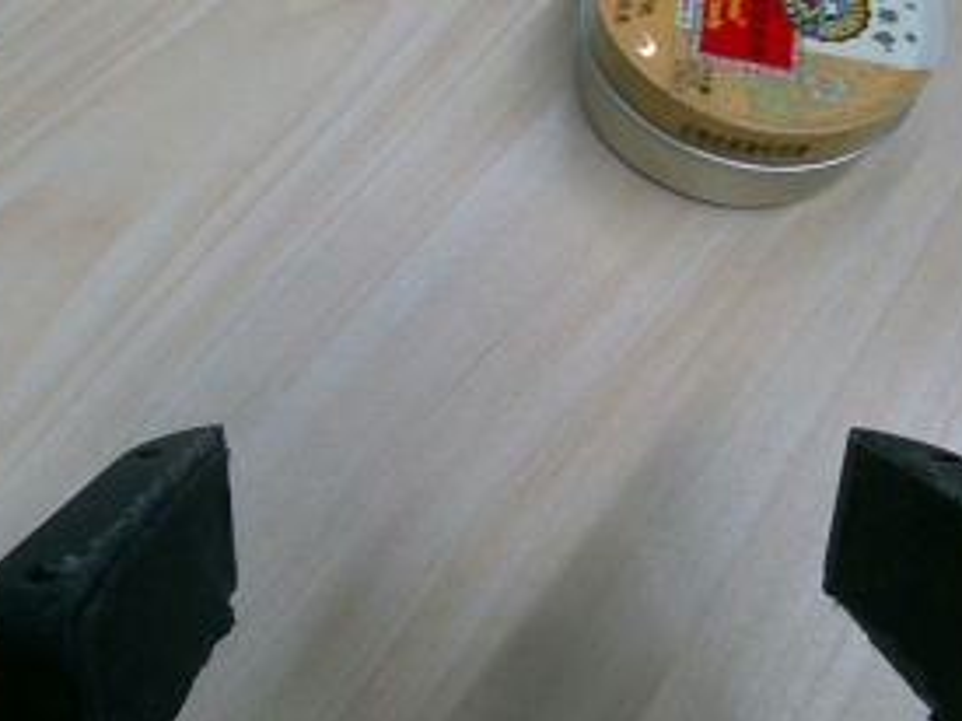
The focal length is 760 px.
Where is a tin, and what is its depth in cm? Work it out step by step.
Location: (757, 82)
Endpoints: (582, 105), (911, 105)
Apparent span = 911 - 582 = 329 px
Physical span ~ 6.2 cm
Distance from the camera = focal length * physical span / apparent span = 760 * 6.2 / 329 = 14.3 cm
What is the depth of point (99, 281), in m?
0.148
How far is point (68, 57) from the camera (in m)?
0.165
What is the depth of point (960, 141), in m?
0.169
